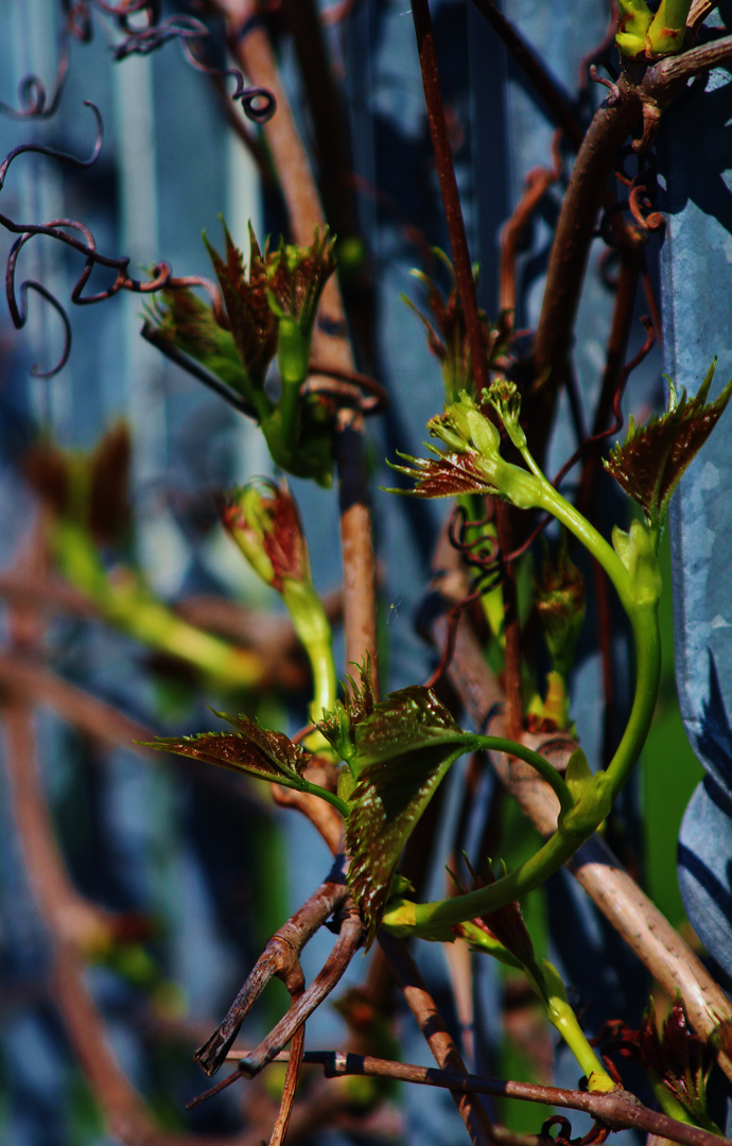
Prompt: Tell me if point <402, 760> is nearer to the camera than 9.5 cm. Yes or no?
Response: no

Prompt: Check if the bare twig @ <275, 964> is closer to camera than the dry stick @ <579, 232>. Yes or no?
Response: yes

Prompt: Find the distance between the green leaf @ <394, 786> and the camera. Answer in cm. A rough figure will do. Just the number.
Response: 18

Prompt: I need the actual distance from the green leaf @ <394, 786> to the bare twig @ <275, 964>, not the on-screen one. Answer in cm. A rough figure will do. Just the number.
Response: 3

